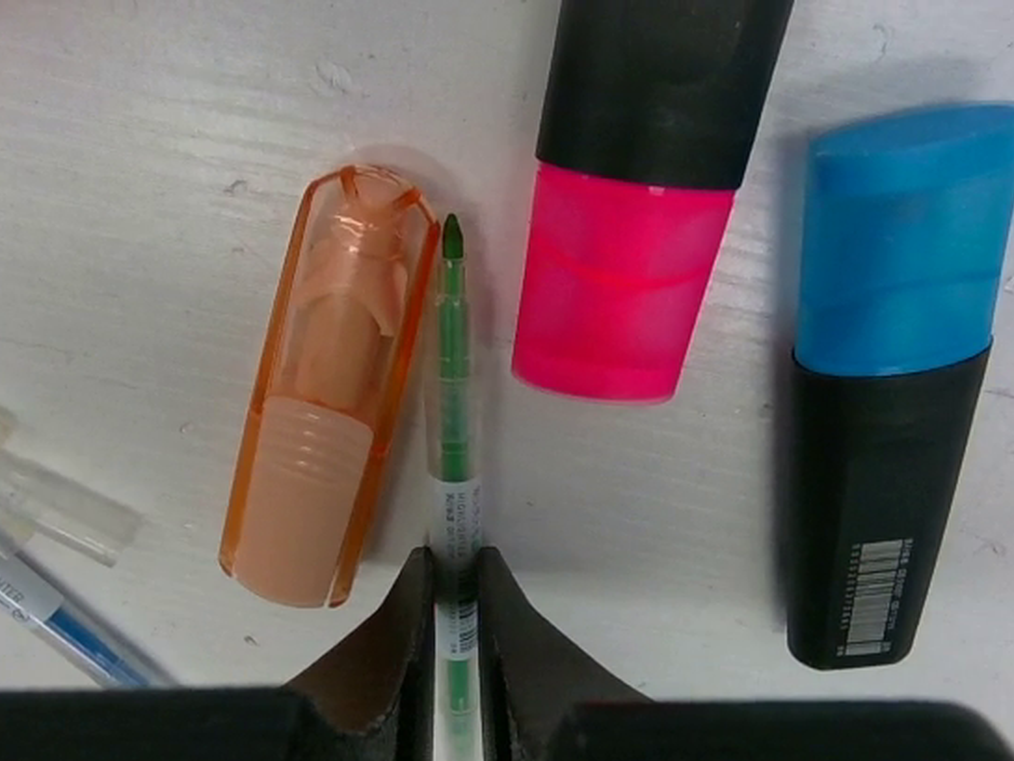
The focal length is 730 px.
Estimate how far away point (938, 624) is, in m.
0.156
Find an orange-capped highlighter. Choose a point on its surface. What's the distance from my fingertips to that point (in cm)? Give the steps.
Where the fingertips would meet: at (459, 546), depth ≈ 14.9 cm
Orange-capped highlighter: at (337, 352), depth ≈ 11.3 cm
Forward = object depth − fingertip depth = 11.3 − 14.9 = -3.6 cm
Right of the fingertips ≈ -1.9 cm
Down from the fingertips ≈ -3.4 cm
Straight-line distance = √(forward² + right² + down²) = √((-3.6)² + (-1.9)² + (-3.4)²) = 5.3 cm
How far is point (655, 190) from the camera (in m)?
0.092
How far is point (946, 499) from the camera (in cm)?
12.1
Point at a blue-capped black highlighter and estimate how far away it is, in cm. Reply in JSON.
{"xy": [908, 205], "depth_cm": 9.3}
